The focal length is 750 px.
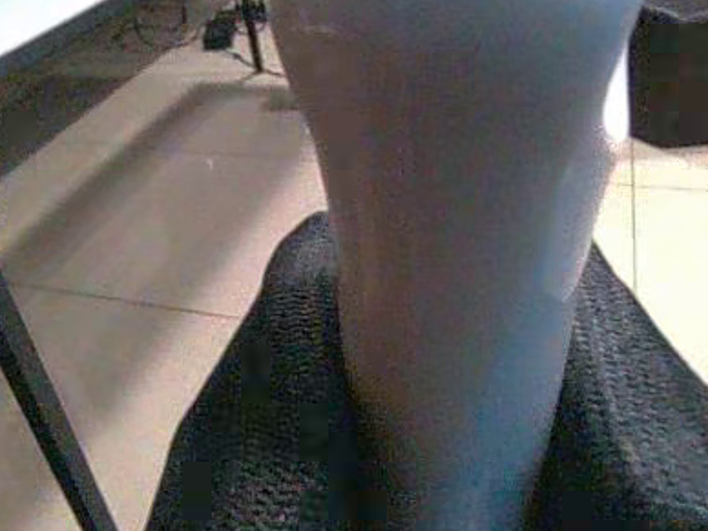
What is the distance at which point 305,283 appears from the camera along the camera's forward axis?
0.071 m

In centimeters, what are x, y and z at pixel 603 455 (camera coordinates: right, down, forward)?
(1.9, 1.4, 5.8)

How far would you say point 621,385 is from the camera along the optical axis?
62mm

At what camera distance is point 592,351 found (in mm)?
64

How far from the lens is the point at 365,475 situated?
68 millimetres

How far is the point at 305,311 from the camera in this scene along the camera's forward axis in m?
0.069

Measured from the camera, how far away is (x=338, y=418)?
0.211 ft

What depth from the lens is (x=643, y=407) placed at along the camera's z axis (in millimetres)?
61

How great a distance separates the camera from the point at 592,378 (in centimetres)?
6.2

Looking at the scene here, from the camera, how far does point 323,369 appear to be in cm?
6.6

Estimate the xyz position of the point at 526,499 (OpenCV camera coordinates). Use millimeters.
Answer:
(15, 20, 65)
